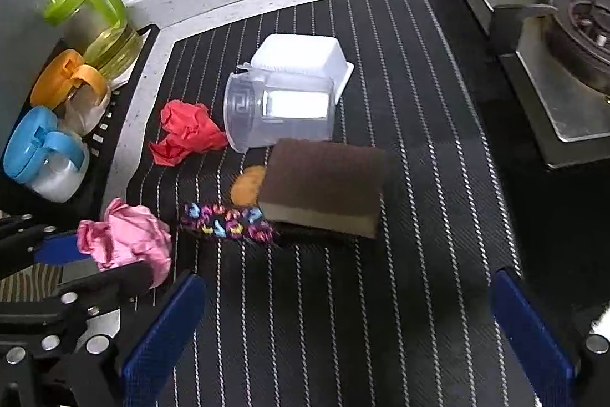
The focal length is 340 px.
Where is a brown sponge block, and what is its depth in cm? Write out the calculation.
Pixel: (328, 186)
Endpoints: (265, 175), (379, 194)
Span in pixels = sqrt((379 - 265)^2 + (194 - 175)^2) = 116 px
Real span ≈ 6.9 cm
Distance = focal length * real span / span in pixels = 340 * 6.9 / 116 = 20.2 cm
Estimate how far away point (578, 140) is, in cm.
21.1
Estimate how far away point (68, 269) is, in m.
0.249
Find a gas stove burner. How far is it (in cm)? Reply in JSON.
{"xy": [593, 31], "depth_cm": 21.8}
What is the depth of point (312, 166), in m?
0.202
